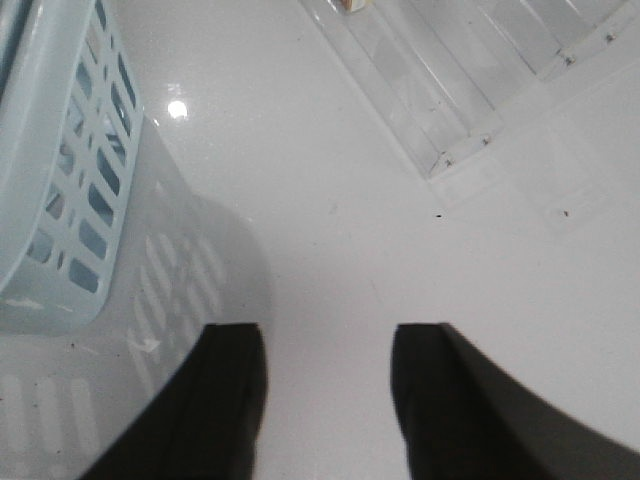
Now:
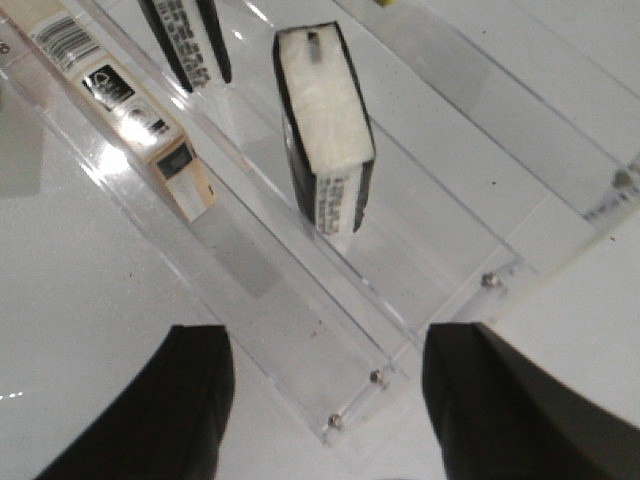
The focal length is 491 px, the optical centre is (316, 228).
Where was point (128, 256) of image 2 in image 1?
[296, 31]
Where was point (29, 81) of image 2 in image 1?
out of view
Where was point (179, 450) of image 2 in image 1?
on the gripper
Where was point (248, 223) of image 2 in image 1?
[392, 28]
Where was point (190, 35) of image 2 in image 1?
out of view
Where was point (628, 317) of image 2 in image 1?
out of view
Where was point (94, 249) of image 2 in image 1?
[272, 21]
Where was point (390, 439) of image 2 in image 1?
[478, 198]
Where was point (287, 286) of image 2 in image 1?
[415, 78]
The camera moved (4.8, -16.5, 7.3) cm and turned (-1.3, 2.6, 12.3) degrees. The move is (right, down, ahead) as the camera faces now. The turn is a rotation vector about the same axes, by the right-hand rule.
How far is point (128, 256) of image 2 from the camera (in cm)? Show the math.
Match in image 1: (296, 31)
Lens distortion: small
Corrected for the turn = (296, 31) rotated by (1.3, -2.6, -12.3) degrees = (230, 28)
Disparity in y = 28 - 256 = -228 px
Pixels from centre = 28 - 228 = -200 px
Depth = (focal length * move down - pixels from centre * move ahead) / disparity = (491 * (-16.5) - (-200) * 7.3) / (-228) = (-8101.5 - (-1460)) / (-228) = -6641.5 / (-228) = 29.1 cm
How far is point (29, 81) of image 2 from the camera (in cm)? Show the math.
Match in image 1: out of view, so can't triangulate
Depth by eye: about 32.2 cm
